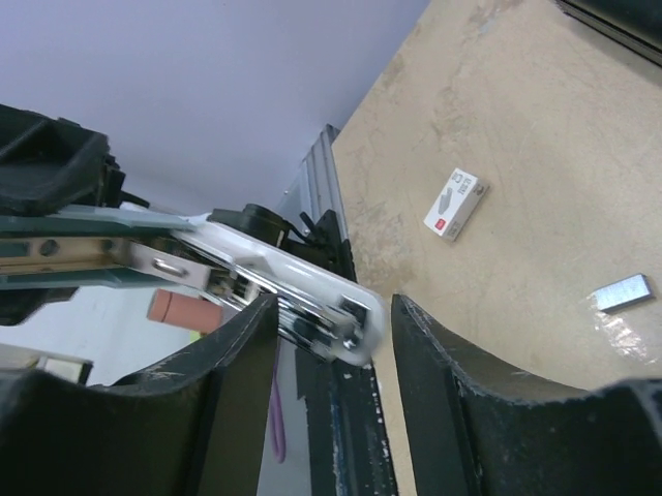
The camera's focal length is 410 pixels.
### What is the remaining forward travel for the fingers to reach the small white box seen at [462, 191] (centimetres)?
16.3

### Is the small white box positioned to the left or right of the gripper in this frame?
right

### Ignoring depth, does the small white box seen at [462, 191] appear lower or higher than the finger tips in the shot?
higher

